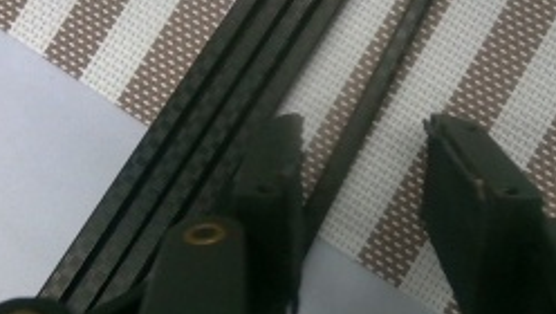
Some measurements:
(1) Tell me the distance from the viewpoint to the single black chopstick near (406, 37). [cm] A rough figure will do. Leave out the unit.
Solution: 11
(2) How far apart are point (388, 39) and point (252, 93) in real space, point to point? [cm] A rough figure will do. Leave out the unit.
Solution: 3
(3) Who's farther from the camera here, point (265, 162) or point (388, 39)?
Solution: point (388, 39)
